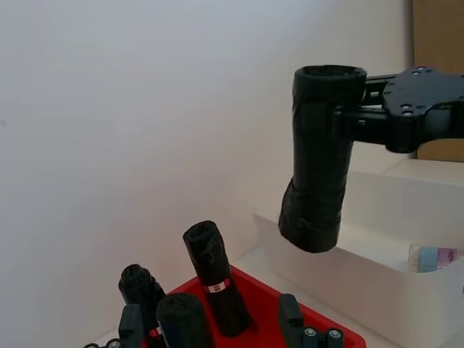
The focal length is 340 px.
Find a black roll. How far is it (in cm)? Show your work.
Location: (188, 335)
Edges: (167, 344), (210, 331)
Size in pixels = sqrt((210 - 167)**2 + (344 - 331)**2) = 45 px
Physical size ~ 3.8 cm
Depth = focal length * physical size / size in pixels = 340 * 3.8 / 45 = 28.7 cm
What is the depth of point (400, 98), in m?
0.21
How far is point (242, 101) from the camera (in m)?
0.58
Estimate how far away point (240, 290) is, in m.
0.47
